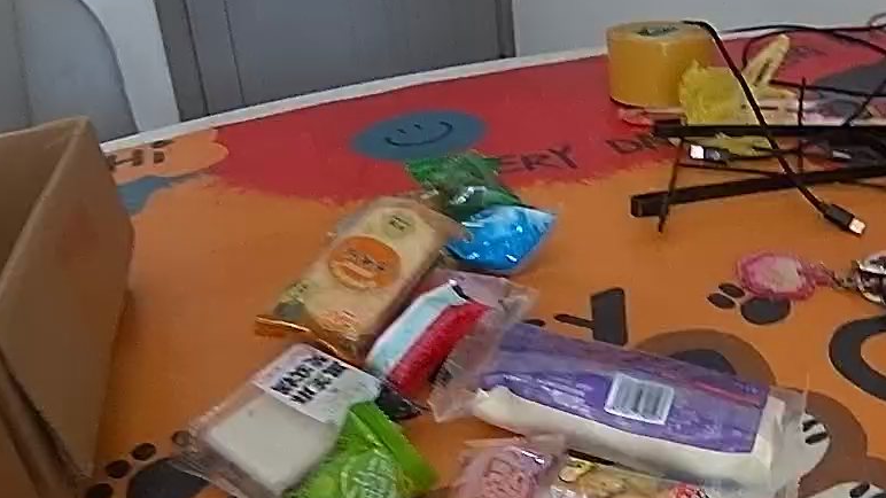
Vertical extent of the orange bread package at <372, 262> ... 2 inches
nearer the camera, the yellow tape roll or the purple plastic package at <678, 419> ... the purple plastic package
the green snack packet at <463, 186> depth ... 18 inches
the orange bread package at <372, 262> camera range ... 15 inches
